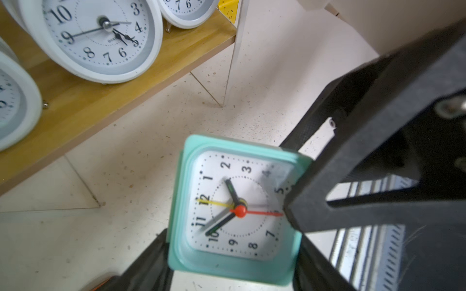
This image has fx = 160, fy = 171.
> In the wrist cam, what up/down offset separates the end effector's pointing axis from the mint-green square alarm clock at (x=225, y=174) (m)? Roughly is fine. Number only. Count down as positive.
-0.05
